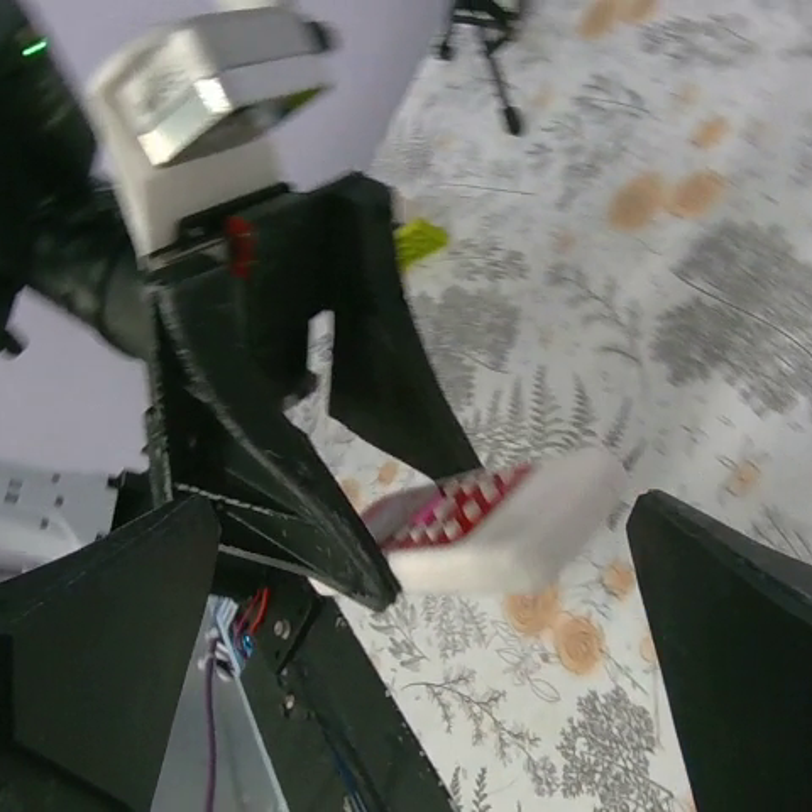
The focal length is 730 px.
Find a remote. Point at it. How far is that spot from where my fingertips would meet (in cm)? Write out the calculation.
Where the fingertips would meet: pixel (422, 504), depth ≈ 14.9 cm
Remote: pixel (515, 508), depth ≈ 21.0 cm
Forward = object depth - fingertip depth = 21.0 - 14.9 = 6.1 cm
Right of the fingertips ≈ 2.6 cm
Down from the fingertips ≈ 0.9 cm
Distance = √(forward² + right² + down²) = √(6.1² + 2.6² + 0.9²) = 6.7 cm
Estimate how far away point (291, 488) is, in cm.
22.3
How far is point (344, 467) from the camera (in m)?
0.589
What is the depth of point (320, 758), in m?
0.487
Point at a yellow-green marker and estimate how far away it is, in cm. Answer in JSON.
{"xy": [422, 242], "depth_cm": 58.2}
